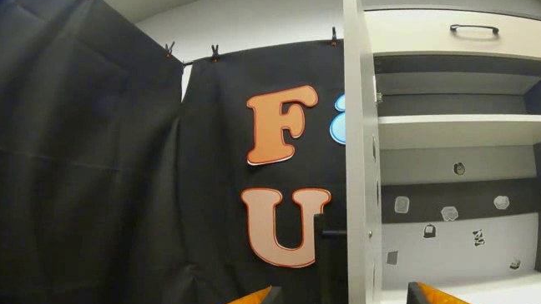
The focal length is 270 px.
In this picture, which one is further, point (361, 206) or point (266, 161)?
point (266, 161)

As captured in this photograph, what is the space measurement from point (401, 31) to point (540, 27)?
375 mm

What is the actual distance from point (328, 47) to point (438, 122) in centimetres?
70.2

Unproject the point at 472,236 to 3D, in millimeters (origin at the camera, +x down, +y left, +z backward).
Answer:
(248, -501, -501)

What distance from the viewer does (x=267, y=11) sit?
6.378 ft

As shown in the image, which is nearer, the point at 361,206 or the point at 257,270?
the point at 361,206

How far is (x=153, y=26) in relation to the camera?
251.5cm

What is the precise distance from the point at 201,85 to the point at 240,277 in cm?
90.3

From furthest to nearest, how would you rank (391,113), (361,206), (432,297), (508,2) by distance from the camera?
(508,2)
(391,113)
(361,206)
(432,297)

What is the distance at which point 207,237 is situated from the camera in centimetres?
94.8

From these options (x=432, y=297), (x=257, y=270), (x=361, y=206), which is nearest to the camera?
(x=432, y=297)

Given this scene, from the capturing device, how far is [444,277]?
20.13 inches

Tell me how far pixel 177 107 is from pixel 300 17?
1304 mm

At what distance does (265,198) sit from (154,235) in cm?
43.5

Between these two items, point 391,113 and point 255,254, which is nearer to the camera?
point 391,113

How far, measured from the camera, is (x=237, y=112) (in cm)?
103.0

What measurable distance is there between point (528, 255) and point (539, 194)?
8.08 inches

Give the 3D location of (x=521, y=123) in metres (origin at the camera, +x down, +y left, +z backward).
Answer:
(-0.074, -0.473, -0.343)

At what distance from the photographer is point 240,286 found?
91.0 cm

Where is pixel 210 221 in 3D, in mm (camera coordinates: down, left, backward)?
(289, 238, -971)

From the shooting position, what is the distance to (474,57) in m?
0.39

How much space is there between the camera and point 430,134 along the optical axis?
0.48 meters

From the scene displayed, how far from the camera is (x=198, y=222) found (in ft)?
3.17
